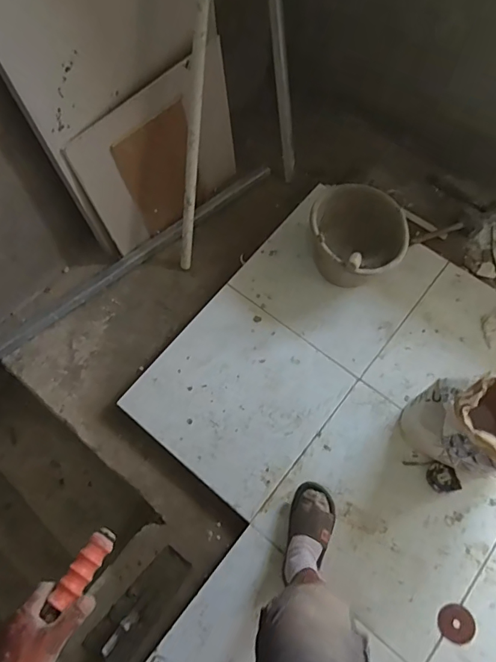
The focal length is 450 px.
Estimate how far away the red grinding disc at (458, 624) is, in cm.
105.9
